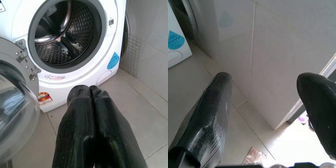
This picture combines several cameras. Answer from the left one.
Camera distance of the steel drum at <62, 35>, in cm? Digits only.
95.4
Let me check the distance from the steel drum at <62, 35> to the point at <123, 97>. Answer in cm. Digits only.
57.2
What's the camera depth reading for the point at <44, 5>, in cm? Digits only.
44.9
How much distance separates the camera from the point at <140, 20>, in cm? Digits only.
70.8
From this vantage point, how far off is the point at <11, 16>, in cm? Digits only.
42.0
What is the true 3D distance from the point at <85, 14> to the point at <140, 20>, in cm? Digits only.
27.2
Tell me the distance from the viewpoint to the point at <97, 111>. Answer in cm. Digits only.
6.9
What depth would a depth sensor at the camera report for the point at <85, 14>, in cm? Digits only.
67.9
